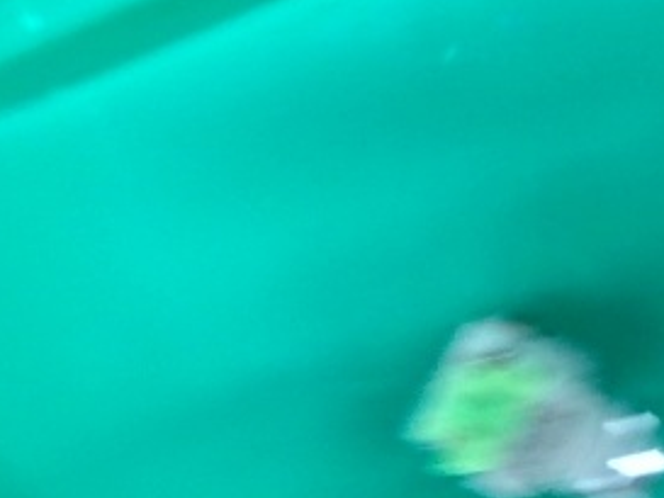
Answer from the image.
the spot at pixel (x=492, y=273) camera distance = 26.7 cm
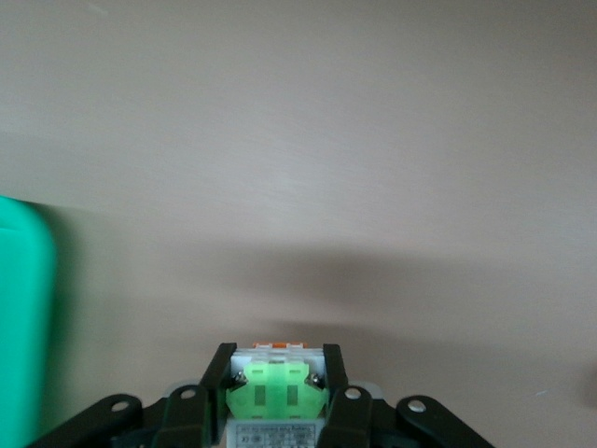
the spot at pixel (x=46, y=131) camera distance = 24.4 cm
